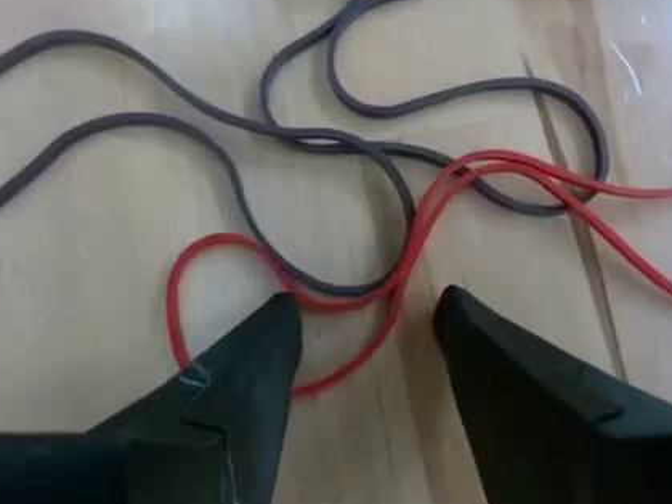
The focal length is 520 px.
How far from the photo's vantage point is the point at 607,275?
0.114m

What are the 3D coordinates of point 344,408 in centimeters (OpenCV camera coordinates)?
(0.2, 3.2, 10.8)

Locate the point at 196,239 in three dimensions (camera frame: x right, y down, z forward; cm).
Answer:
(-3.0, -0.3, 11.4)

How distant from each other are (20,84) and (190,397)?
0.096 metres

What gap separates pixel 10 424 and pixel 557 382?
105mm

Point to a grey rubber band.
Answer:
(109,103)

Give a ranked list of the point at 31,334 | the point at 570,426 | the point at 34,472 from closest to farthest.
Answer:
1. the point at 34,472
2. the point at 570,426
3. the point at 31,334

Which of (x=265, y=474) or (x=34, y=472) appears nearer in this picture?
(x=34, y=472)

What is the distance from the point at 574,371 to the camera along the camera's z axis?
0.074 m

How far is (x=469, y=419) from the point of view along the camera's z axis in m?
0.095

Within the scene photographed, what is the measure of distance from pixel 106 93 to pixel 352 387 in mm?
86

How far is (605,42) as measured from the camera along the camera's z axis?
12.4 cm

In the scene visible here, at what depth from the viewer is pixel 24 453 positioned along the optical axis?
0.110ft

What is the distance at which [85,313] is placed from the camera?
4.36 inches

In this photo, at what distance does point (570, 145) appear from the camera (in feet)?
0.392

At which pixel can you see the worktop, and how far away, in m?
(12, 350), 0.109 m

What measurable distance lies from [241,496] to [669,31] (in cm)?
13.9

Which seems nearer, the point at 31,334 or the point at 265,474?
the point at 265,474

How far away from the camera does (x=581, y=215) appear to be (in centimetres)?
11.5

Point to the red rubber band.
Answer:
(600, 227)
